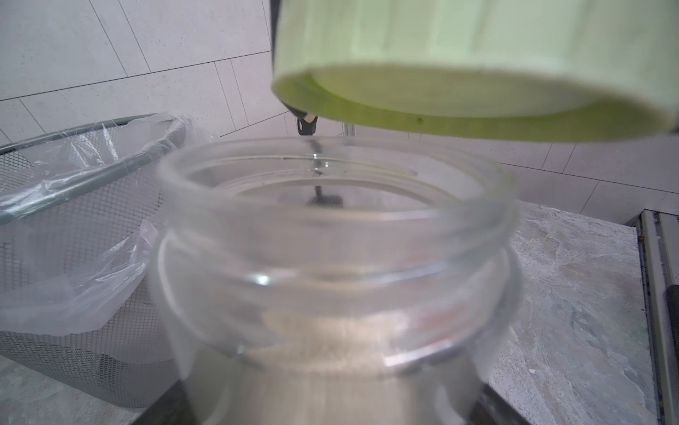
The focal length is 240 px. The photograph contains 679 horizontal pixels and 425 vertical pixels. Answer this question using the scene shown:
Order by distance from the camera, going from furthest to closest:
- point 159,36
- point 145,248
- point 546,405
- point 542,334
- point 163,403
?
point 159,36, point 542,334, point 546,405, point 145,248, point 163,403

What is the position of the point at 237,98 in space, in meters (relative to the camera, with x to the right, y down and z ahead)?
(-0.219, -0.276, 0.560)

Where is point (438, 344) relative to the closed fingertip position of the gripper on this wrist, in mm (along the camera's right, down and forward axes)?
(80, 33, 80)

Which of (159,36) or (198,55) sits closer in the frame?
(159,36)

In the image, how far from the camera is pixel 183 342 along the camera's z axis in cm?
9.6

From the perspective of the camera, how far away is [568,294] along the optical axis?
0.37 meters

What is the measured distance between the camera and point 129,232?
0.642ft

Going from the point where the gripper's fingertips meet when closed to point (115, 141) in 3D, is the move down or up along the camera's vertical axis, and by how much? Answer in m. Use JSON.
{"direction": "up", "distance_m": 0.162}

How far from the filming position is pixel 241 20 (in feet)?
1.70

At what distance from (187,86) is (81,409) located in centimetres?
51.9

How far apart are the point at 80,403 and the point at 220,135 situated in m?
0.49

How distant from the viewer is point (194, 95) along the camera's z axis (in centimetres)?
49.6

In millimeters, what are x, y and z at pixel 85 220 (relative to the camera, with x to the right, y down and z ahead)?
(-179, -3, 174)

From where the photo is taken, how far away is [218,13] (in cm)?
48.5

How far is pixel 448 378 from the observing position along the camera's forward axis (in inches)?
3.30

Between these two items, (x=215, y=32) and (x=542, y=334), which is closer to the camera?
(x=542, y=334)

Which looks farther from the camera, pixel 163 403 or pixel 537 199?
pixel 537 199

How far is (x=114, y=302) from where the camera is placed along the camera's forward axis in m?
0.19

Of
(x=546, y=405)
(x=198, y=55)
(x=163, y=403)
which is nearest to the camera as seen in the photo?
(x=163, y=403)

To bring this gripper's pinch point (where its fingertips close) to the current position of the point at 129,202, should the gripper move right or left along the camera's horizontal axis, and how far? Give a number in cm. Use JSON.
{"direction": "left", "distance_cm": 16.3}

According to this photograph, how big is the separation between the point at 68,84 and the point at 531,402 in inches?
29.91

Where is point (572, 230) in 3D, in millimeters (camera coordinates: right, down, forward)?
(487, 14, 474)

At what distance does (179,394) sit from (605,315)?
524 mm

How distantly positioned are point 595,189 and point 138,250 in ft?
2.70

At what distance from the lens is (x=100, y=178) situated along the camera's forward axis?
17.3cm

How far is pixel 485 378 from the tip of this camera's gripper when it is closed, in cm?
29.7

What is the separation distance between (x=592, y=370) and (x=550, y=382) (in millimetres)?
58
